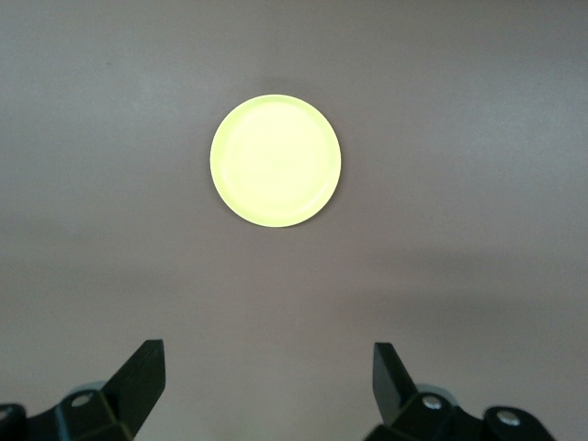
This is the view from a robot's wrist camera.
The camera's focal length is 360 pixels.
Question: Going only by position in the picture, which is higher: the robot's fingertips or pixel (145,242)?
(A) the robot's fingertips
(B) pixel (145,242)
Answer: B

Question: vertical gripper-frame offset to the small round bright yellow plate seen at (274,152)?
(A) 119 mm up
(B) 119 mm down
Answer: A

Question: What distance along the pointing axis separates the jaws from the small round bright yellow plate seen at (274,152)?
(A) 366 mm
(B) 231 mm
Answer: A

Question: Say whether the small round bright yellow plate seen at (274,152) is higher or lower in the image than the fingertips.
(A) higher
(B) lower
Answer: A

